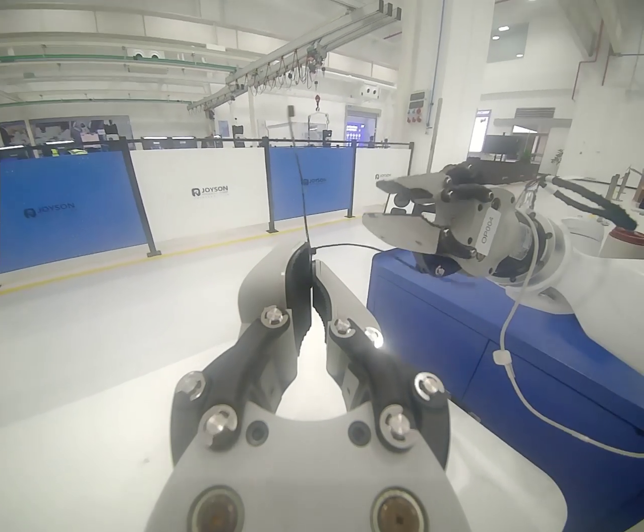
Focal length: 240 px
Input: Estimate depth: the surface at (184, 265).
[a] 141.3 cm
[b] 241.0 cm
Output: b
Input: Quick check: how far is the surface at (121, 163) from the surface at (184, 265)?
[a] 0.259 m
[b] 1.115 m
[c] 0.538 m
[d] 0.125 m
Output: b
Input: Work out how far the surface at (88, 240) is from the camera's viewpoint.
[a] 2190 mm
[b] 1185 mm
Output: a
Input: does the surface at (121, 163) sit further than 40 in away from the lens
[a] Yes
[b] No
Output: a
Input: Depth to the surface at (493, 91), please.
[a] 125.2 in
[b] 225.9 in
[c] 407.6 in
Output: b
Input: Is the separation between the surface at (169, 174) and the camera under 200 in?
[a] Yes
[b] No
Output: a
